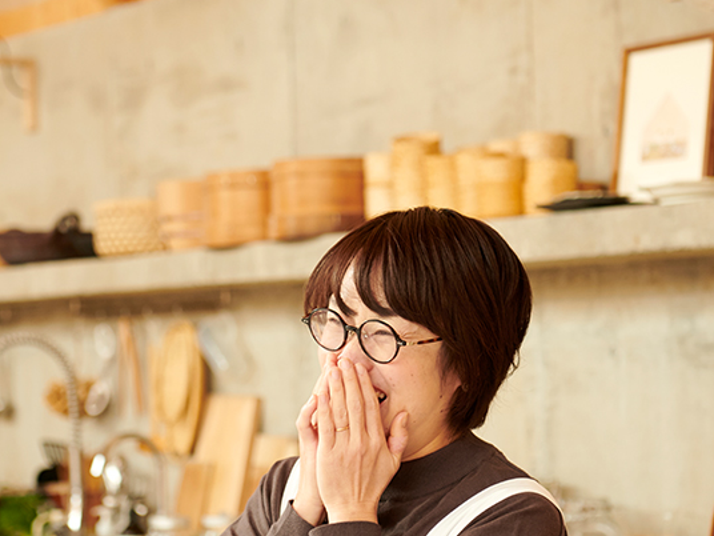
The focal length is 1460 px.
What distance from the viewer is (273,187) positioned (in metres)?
3.70

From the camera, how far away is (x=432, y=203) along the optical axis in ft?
11.2

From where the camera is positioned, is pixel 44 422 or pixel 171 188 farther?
pixel 44 422

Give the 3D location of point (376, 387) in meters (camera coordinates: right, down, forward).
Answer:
(0.02, 0.13, 1.55)

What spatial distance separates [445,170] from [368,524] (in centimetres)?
197

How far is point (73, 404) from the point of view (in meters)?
4.50

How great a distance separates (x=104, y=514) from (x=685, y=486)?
157cm

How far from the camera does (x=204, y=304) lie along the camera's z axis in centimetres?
464

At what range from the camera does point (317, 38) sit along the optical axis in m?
4.27

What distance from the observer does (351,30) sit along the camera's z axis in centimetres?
416

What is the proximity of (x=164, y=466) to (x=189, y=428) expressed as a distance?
144mm

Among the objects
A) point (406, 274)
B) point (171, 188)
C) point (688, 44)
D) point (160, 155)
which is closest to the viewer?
point (406, 274)

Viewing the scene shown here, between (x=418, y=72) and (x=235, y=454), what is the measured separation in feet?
4.22

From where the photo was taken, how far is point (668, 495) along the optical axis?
3.37 meters

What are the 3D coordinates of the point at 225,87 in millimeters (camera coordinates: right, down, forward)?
(-412, -566, 4584)

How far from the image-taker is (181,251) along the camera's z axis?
13.2ft

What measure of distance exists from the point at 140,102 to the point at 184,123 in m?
0.25

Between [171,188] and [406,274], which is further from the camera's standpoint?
[171,188]

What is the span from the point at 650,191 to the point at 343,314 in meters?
1.46

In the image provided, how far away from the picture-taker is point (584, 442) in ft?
11.6

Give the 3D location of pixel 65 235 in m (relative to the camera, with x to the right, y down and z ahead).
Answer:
(-0.90, -0.10, 4.49)

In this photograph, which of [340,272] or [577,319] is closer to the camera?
[340,272]

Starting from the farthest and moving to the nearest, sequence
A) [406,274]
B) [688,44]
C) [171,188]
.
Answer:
[171,188] > [688,44] > [406,274]
